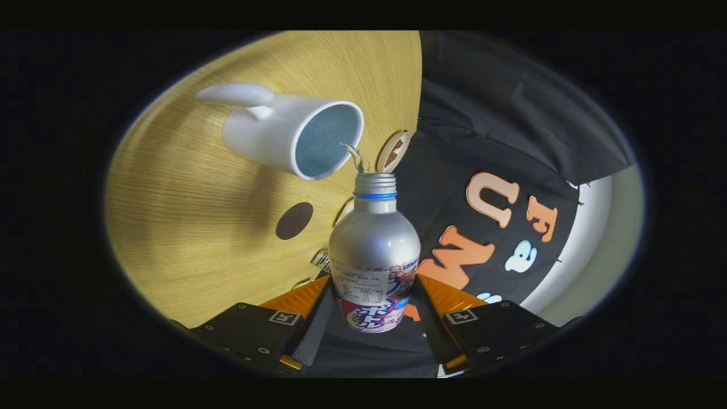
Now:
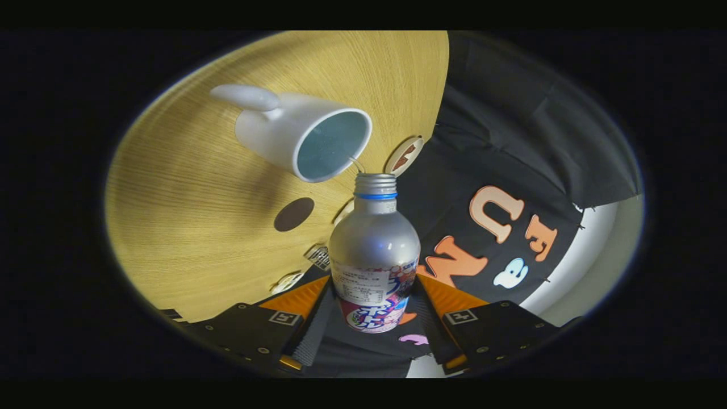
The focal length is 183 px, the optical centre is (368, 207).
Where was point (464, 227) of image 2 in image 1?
[465, 215]
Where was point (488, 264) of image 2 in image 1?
[496, 250]
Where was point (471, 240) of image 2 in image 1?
[474, 228]
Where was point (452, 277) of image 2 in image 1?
[462, 267]
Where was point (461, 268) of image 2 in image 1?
[469, 257]
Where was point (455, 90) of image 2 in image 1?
[432, 83]
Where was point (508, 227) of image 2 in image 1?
[507, 211]
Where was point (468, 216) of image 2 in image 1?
[467, 204]
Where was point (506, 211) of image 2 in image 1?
[503, 195]
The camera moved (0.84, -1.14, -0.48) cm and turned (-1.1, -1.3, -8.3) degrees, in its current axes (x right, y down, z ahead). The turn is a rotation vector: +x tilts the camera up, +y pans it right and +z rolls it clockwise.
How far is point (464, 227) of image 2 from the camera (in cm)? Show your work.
Same point in image 1: (465, 215)
Lens distortion: too large to triangulate
Estimated depth ~ 68.9 cm
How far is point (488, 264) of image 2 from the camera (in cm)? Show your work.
Same point in image 1: (496, 250)
Lens distortion: too large to triangulate
Estimated depth ~ 64.1 cm
